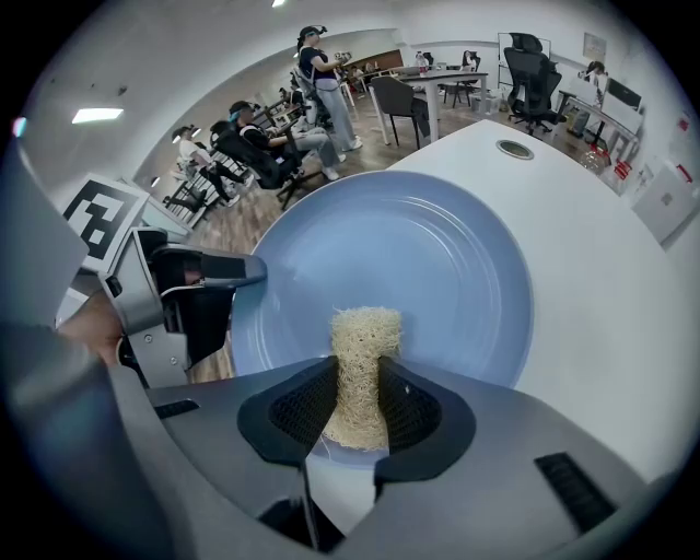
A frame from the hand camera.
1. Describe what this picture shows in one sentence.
A gripper holds a pale block of what looks like dried noodles over a blue plate on a white table, with people and office chairs in the room behind.
2. Relative to the spot at (479,152), how far back does the spot at (315,166) sit, in millimetres?
1770
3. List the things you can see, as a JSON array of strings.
["gripper", "block of dried noodles", "blue plate", "white table", "black and white marker", "office chairs", "people", "desks", "ceiling light", "wooden floor"]
4. I need to know which of the plate at (438,264) and the spot at (353,139) is farther from the camera.
spot at (353,139)
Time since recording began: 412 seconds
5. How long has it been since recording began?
It has been 412 seconds since recording began.
6. Quick sanity check: the spot at (341,273) more than 330 mm out from the camera? Answer yes or no.
no
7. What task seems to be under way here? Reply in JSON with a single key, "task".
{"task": "handling a block of dried noodles over a plate with a gripper"}
8. Is the spot at (293,213) more distant from the camera than 100 mm? Answer yes or no.
yes
